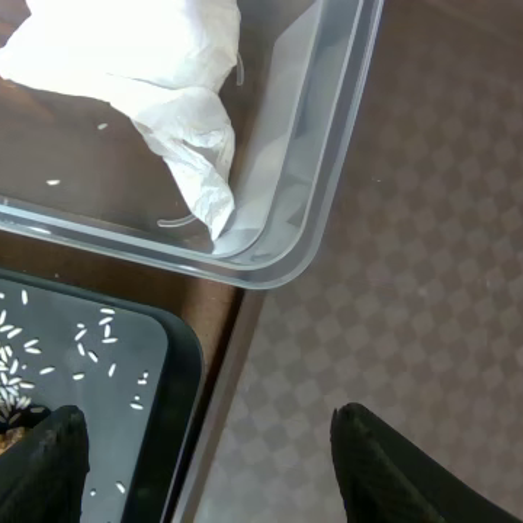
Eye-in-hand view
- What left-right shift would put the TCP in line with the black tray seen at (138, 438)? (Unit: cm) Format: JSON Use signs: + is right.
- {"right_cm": -3.4}
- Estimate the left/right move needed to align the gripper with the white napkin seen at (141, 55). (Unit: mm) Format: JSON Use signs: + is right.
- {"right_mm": -30}
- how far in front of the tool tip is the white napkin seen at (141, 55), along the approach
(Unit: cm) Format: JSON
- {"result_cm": 15.2}
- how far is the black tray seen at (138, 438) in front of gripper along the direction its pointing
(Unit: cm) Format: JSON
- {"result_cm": 9.7}
